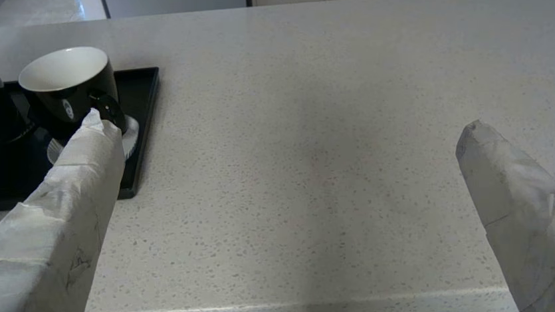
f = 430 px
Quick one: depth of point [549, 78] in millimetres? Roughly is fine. 550
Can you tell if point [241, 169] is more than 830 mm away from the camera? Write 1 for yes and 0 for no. 0
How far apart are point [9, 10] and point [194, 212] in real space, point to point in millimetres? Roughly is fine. 3550
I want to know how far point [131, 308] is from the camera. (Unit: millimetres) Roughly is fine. 324
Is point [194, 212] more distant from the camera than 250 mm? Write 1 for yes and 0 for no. 1
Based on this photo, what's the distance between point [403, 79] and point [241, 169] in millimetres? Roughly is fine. 257
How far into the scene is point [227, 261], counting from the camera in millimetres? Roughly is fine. 354
